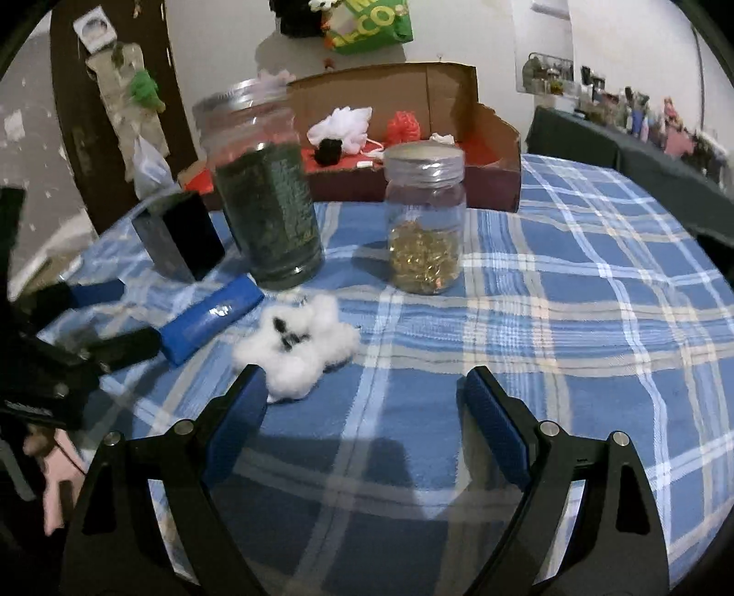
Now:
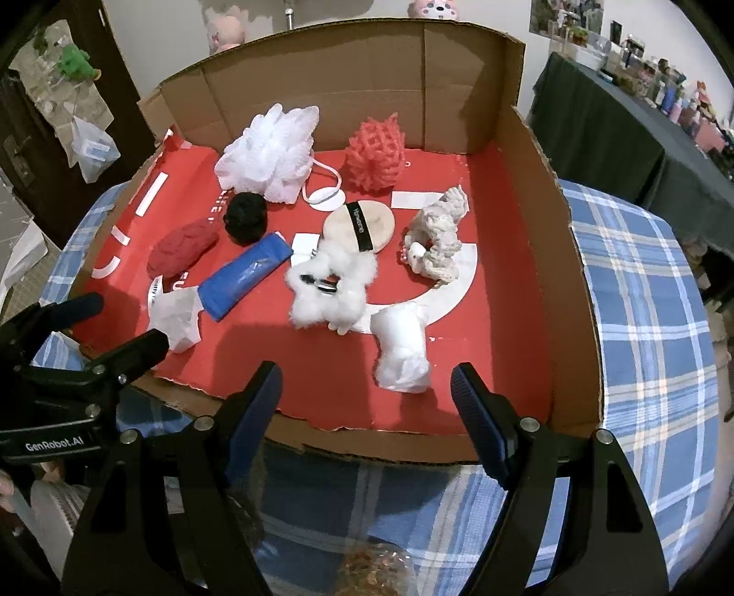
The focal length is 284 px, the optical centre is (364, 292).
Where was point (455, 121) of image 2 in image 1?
[448, 120]
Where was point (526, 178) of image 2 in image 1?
[482, 123]
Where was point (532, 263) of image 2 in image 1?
[489, 148]
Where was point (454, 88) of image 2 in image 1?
[445, 100]
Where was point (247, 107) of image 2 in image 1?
[324, 112]
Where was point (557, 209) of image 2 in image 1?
[490, 115]
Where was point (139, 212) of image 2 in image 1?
hidden
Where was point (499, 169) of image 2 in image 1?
[474, 136]
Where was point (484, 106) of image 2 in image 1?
[463, 108]
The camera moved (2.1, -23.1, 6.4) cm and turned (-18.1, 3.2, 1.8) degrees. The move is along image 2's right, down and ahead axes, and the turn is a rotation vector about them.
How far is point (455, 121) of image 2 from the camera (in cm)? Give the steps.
Same point in image 1: (448, 120)
Lens distortion: too large to triangulate
Depth by eye ~ 22.0 cm
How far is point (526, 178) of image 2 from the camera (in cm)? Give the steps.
Same point in image 1: (482, 123)
Lens distortion: too large to triangulate
Depth by eye ~ 15.9 cm
